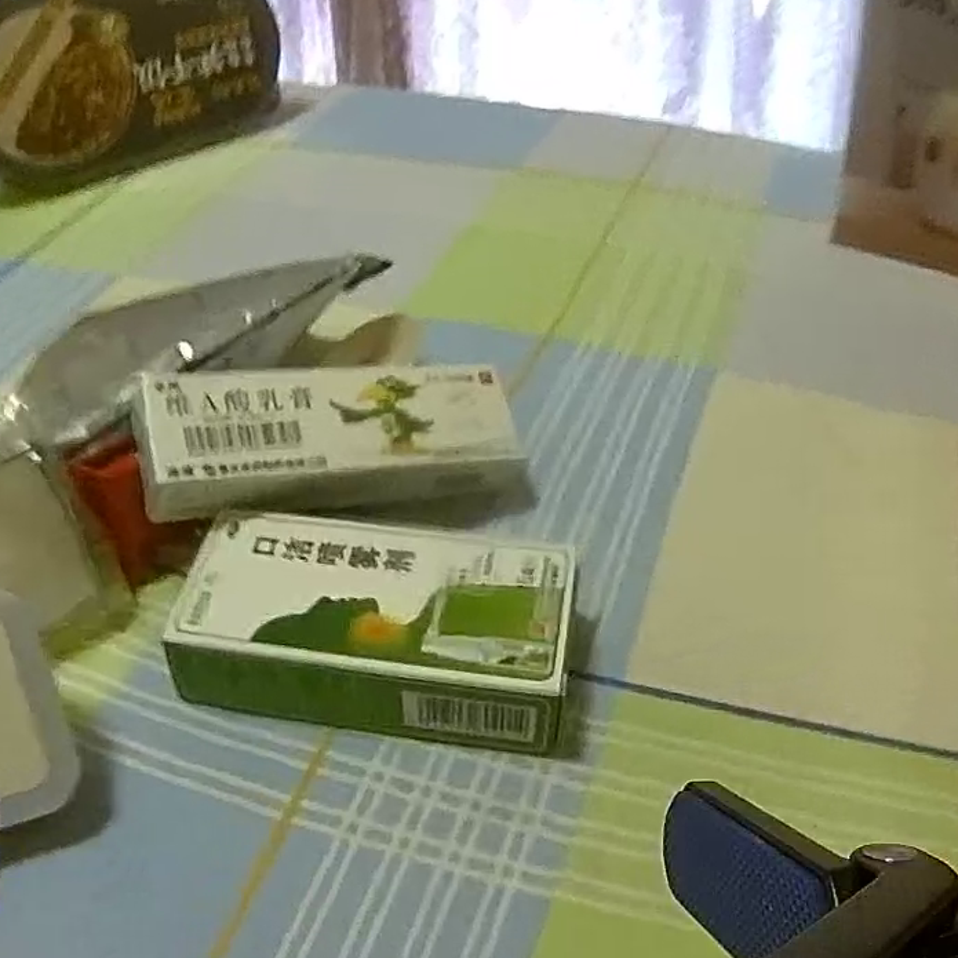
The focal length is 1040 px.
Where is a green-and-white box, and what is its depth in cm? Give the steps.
Location: (335, 623)
Edge pixels: (179, 600), (567, 652)
Size in pixels = √((567 - 179)² + (652 - 600)²) = 391 px
Real size ≈ 11.1 cm
Distance = focal length × real size / size in pixels = 1040 × 11.1 / 391 = 29.5 cm
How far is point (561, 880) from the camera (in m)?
0.25
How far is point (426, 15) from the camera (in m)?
1.35
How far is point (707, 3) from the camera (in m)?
1.22
